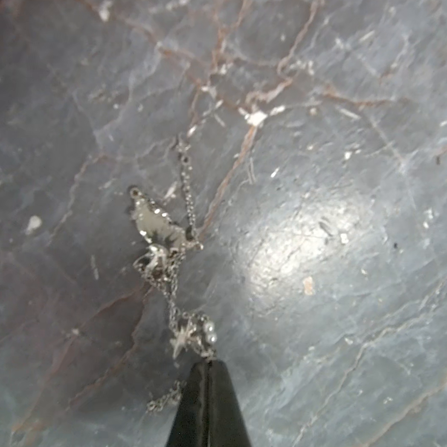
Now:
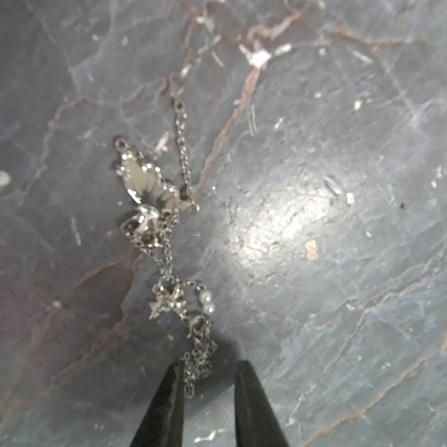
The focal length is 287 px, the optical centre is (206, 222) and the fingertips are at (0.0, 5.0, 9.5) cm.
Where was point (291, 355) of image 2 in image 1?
[292, 386]
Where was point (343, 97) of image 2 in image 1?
[333, 149]
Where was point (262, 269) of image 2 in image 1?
[262, 303]
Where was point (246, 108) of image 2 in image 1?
[245, 161]
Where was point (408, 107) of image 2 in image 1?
[396, 156]
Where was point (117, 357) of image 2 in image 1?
[128, 382]
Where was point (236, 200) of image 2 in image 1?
[237, 240]
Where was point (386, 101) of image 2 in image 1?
[374, 151]
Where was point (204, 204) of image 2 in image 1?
[208, 244]
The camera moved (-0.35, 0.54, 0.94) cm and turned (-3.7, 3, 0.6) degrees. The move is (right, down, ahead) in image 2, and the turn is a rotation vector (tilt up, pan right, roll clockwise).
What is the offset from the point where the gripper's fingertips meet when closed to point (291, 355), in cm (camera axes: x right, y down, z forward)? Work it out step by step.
In image 1: (292, 386)
Lens distortion: small
Without the rotation = (292, 386) rotated by (3.7, -3, -0.6) degrees = (275, 359)
Shift in x = 275 - 291 = -16 px
Pixels from centre = 275 - 206 = 69 px
Depth = (focal length * move right - pixels from centre * move ahead) / shift = (287 * (-0.35) - 69 * 0.94) / (-16) = (-100.45 - 64.86) / (-16) = -165.31 / (-16) = 10.3 cm
Right of the camera ~ 3.0 cm
Down from the camera ~ 4.5 cm
Offset = (right, down, depth) - fingertips = (3.0, 4.5, 10.3) - (0.0, 5.0, 9.5) = (3.0, -0.5, 0.8) cm
Would closing now pinch that exact spot? maybe
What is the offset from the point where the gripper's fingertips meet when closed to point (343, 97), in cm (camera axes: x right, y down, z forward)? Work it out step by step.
In image 1: (333, 149)
Lens distortion: small
Without the rotation = (333, 149) rotated by (3.7, -3, -0.6) degrees = (317, 129)
Shift in y = 129 - 97 = 32 px
Pixels from centre = 129 - 222 = -93 px
Depth = (focal length * move down - pixels from centre * move ahead) / shift = (287 * 0.54 - (-93) * 0.94) / 32 = (154.98 - (-87.42)) / 32 = 242.4 / 32 = 7.6 cm
Right of the camera ~ 3.6 cm
Down from the camera ~ -3.1 cm
Offset = (right, down, depth) - fingertips = (3.6, -3.1, 7.6) - (0.0, 5.0, 9.5) = (3.6, -8.1, -1.9) cm
Would closing now pinch that exact spot? no
